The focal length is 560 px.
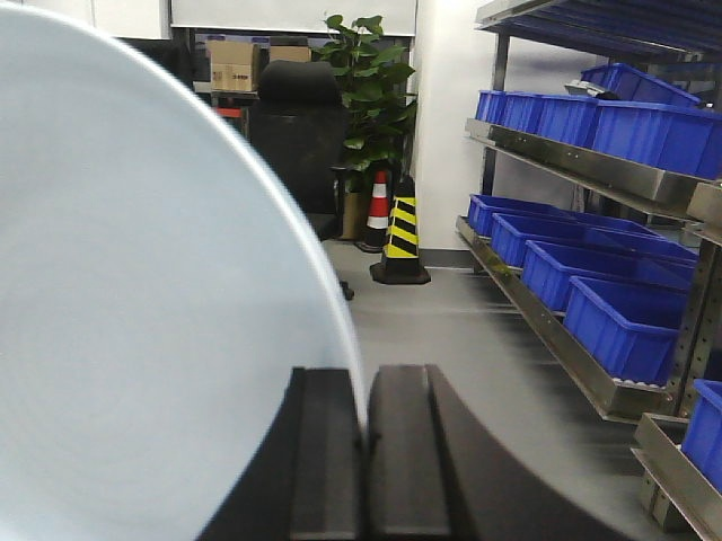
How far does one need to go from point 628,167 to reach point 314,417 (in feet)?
5.021

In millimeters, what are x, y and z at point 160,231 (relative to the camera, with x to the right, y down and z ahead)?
(-51, -4, 141)

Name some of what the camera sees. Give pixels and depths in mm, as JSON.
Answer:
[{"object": "white plate", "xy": [134, 317], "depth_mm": 147}]

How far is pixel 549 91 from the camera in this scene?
319.6 centimetres

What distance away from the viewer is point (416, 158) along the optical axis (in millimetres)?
3499

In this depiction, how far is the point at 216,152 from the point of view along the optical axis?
119 millimetres

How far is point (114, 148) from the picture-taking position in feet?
0.462

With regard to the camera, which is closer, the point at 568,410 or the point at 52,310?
the point at 52,310

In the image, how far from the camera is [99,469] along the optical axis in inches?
5.94

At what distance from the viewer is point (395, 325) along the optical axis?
2.668 metres

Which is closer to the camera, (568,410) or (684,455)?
(684,455)

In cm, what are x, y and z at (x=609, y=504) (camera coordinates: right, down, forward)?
(70.2, 72.8, 159.9)

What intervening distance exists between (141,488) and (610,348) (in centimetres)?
158.9

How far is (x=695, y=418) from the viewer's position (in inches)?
48.15

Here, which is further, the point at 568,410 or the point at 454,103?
the point at 454,103

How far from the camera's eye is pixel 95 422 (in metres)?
0.151

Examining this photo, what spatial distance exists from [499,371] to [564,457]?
53.7 cm

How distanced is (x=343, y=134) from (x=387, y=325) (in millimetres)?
962
